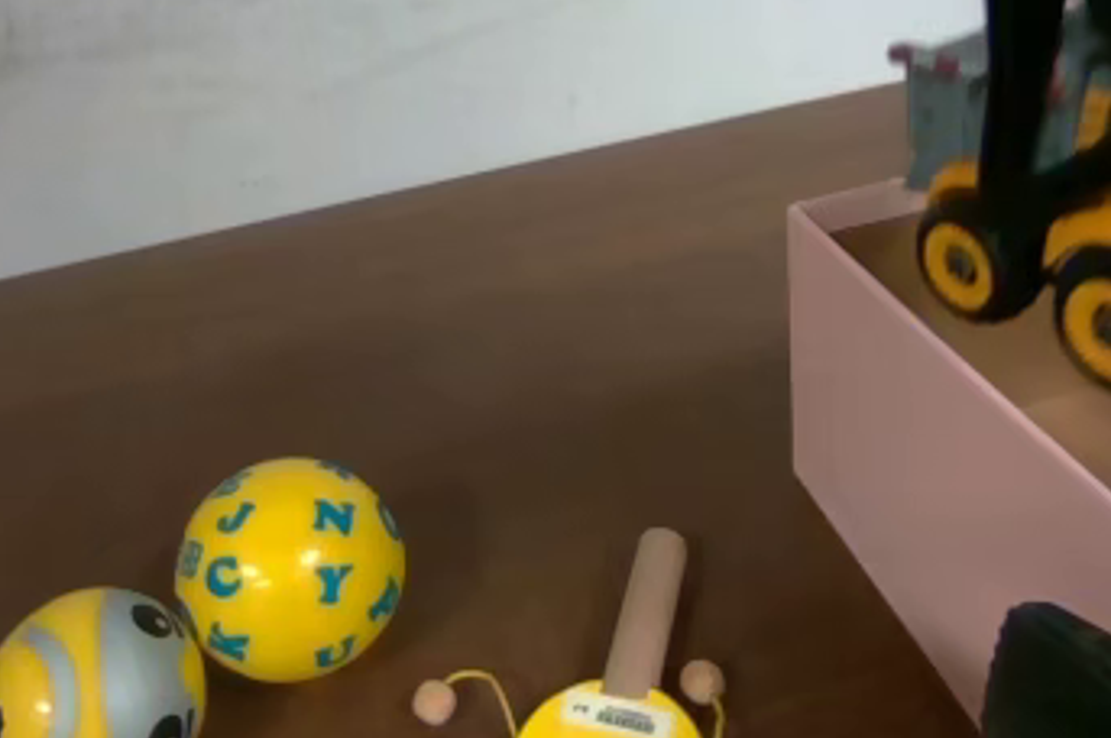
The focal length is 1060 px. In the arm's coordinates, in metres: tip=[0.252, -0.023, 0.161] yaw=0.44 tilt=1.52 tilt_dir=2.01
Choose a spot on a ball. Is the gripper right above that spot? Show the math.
Ball: pixel (289, 551)
Where the gripper would land: below the picture
Error right in the picture ≈ -0.073 m
Error up in the picture ≈ 0.145 m
Picture right, in the arm's axes = (cos(yaw), sin(yaw)) = (cos(0.44), sin(0.44)) = (0.905, 0.426)
Picture up, in the arm's axes = (-sin(yaw), cos(yaw)) = (-0.426, 0.905)
Move = error right × picture right + error up × picture up = -0.073 × (0.905, 0.426) + 0.145 × (-0.426, 0.905) = (-0.128, 0.100) m
Target = tip + move = (0.252, -0.023) + (-0.128, 0.100) = (0.124, 0.077) m
Distance to move = √((-0.128)² + 0.100²) = 0.162 m
Lined up (within 0.02 m)? 0.162 ≥ 0.02, so no
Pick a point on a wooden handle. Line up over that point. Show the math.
Wooden handle: pixel (659, 568)
Where the gripper would land: below the picture
Error right in the picture ≈ 0.025 m
Error up in the picture ≈ 0.166 m
Picture right, in the arm's axes = (cos(yaw), sin(yaw)) = (cos(0.44), sin(0.44)) = (0.905, 0.426)
Picture up, in the arm's axes = (-sin(yaw), cos(yaw)) = (-0.426, 0.905)
Move = error right × picture right + error up × picture up = 0.025 × (0.905, 0.426) + 0.166 × (-0.426, 0.905) = (-0.048, 0.161) m
Target = tip + move = (0.252, -0.023) + (-0.048, 0.161) = (0.204, 0.138) m
Distance to move = √((-0.048)² + 0.161²) = 0.168 m
Lined up to begin with (within 0.02 m)? 0.168 ≥ 0.02, so no
